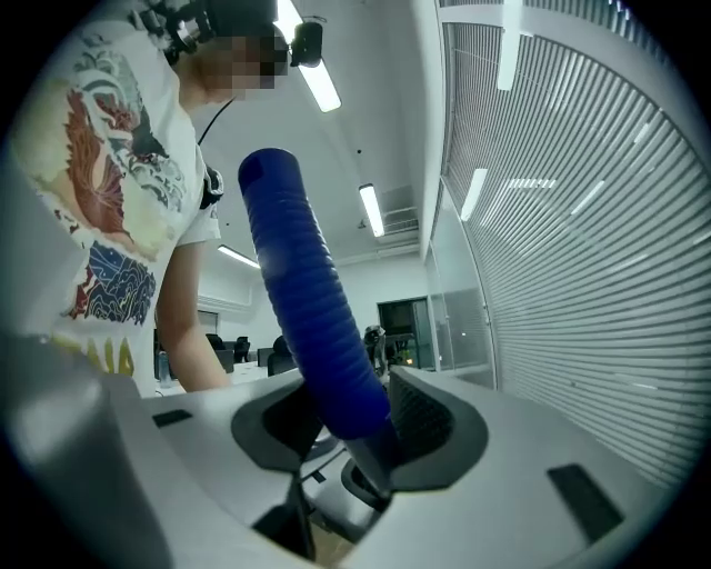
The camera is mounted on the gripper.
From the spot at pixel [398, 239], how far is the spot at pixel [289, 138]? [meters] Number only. 2.91
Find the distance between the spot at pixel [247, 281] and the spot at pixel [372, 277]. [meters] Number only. 3.96
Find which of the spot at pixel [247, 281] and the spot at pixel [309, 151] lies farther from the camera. spot at pixel [247, 281]
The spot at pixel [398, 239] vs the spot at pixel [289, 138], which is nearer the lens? spot at pixel [289, 138]
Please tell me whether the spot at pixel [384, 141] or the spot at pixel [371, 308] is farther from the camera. spot at pixel [371, 308]
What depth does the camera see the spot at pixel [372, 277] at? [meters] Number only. 4.14
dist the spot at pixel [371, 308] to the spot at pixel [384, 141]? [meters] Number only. 3.36
